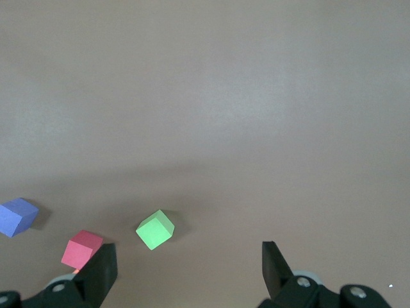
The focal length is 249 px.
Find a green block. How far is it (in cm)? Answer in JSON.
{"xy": [155, 229], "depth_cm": 56.7}
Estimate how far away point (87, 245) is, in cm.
58.4
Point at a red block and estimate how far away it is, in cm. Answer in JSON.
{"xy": [82, 250], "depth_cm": 57.6}
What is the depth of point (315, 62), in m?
0.585
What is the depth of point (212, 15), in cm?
57.5
